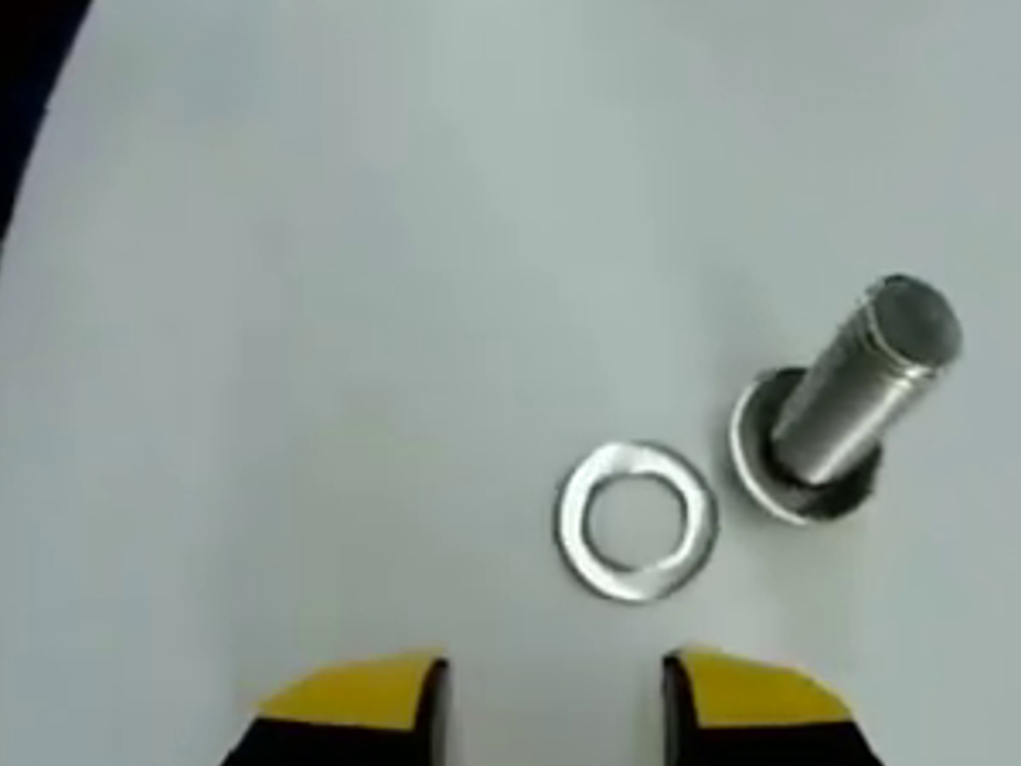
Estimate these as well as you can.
the small washer located at (x=627, y=461) span across (centimetres) ... 4
the small washer located at (x=627, y=461) range from camera (centimetres) ... 16
